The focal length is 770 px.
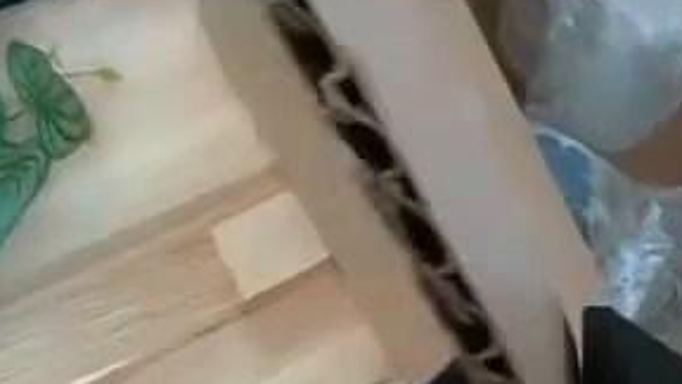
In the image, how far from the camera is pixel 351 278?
0.439 meters

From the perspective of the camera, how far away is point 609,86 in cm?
36.7

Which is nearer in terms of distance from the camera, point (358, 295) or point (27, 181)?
point (27, 181)

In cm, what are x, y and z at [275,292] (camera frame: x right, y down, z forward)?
(-3.4, 5.6, 43.9)

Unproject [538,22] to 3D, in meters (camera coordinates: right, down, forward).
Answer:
(0.098, -0.084, 0.371)

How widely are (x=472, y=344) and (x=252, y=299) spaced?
364 millimetres

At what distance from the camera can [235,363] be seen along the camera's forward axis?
1.417 feet

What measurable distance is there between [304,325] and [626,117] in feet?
0.691

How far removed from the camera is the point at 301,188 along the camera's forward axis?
437 millimetres

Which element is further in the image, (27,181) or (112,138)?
(112,138)

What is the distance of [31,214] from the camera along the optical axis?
41.8 centimetres

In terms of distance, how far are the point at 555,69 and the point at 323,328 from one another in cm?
19.3

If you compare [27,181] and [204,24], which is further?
[204,24]

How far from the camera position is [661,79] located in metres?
0.365

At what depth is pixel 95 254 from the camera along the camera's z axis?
422mm

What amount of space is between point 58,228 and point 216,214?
7.6cm

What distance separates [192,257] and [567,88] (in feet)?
0.710

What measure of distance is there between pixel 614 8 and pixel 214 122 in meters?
0.220

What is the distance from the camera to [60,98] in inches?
15.50

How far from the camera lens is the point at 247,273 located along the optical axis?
436mm

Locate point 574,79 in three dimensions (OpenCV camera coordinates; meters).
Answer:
(0.116, -0.056, 0.370)
